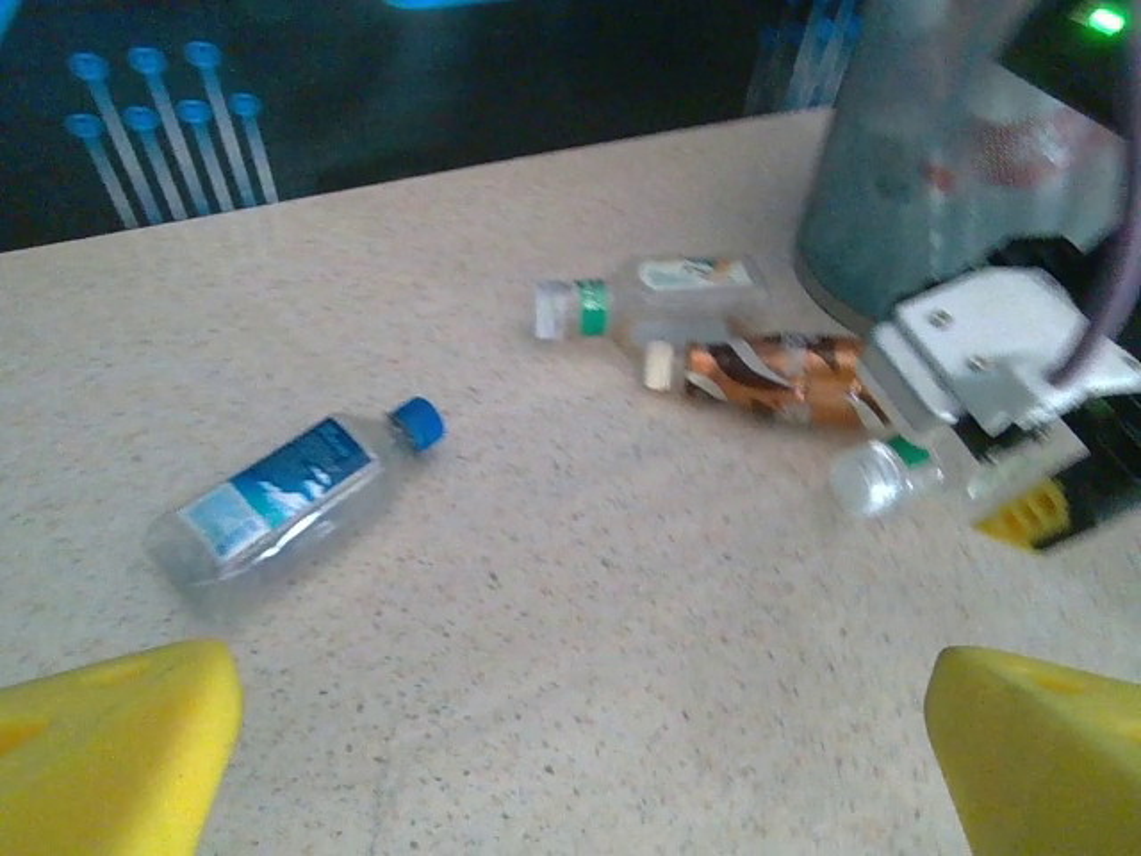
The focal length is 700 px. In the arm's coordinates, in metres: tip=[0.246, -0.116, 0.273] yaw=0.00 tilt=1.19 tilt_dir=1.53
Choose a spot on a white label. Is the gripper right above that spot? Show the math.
White label: at (664, 275)
Where the gripper would land: below the image
Gap right in the image ≈ 0.074 m
Gap up in the image ≈ 0.357 m
Image right, in the arm's axes = (cos(yaw), sin(yaw)) = (cos(0.00), sin(0.00)) = (1.000, 0.000)
Image up, in the arm's axes = (-sin(yaw), cos(yaw)) = (0.000, 1.000)
Move = gap right × image right + gap up × image up = 0.074 × (1.000, 0.000) + 0.357 × (0.000, 1.000) = (0.074, 0.357) m
Goal = tip + move = (0.246, -0.116) + (0.074, 0.357) = (0.320, 0.241) m
Distance to move = √(0.074² + 0.357²) = 0.365 m
Lined up (within 0.02 m)? 0.365 ≥ 0.02, so no
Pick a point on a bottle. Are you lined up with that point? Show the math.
Bottle: at (239, 535)
Where the gripper would land: below the image
Gap right in the image ≈ -0.146 m
Gap up in the image ≈ 0.143 m
Image right, in the arm's axes = (cos(yaw), sin(yaw)) = (cos(0.00), sin(0.00)) = (1.000, 0.000)
Image up, in the arm's axes = (-sin(yaw), cos(yaw)) = (0.000, 1.000)
Move = gap right × image right + gap up × image up = -0.146 × (1.000, 0.000) + 0.143 × (0.000, 1.000) = (-0.146, 0.143) m
Goal = tip + move = (0.246, -0.116) + (-0.146, 0.143) = (0.100, 0.027) m
Distance to move = √((-0.146)² + 0.143²) = 0.204 m
Lined up (within 0.02 m)? 0.204 ≥ 0.02, so no
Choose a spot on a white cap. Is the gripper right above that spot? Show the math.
White cap: at (660, 355)
Where the gripper would land: below the image
Gap right in the image ≈ 0.074 m
Gap up in the image ≈ 0.309 m
Image right, in the arm's axes = (cos(yaw), sin(yaw)) = (cos(0.00), sin(0.00)) = (1.000, 0.000)
Image up, in the arm's axes = (-sin(yaw), cos(yaw)) = (0.000, 1.000)
Move = gap right × image right + gap up × image up = 0.074 × (1.000, 0.000) + 0.309 × (0.000, 1.000) = (0.074, 0.309) m
Goal = tip + move = (0.246, -0.116) + (0.074, 0.309) = (0.320, 0.193) m
Distance to move = √(0.074² + 0.309²) = 0.318 m
Lined up (within 0.02 m)? 0.318 ≥ 0.02, so no
